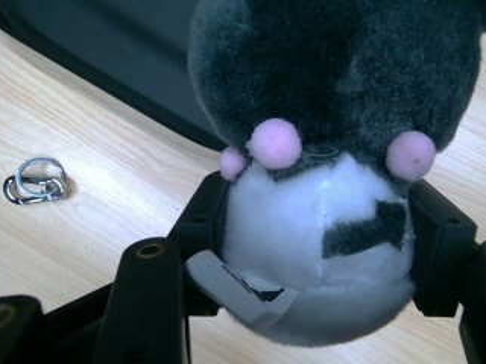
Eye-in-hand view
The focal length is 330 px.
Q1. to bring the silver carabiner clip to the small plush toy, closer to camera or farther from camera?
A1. closer

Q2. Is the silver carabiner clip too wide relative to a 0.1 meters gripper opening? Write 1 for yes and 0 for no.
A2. 0

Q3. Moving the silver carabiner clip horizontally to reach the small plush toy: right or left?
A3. right

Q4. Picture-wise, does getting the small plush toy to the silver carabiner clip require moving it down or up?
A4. down

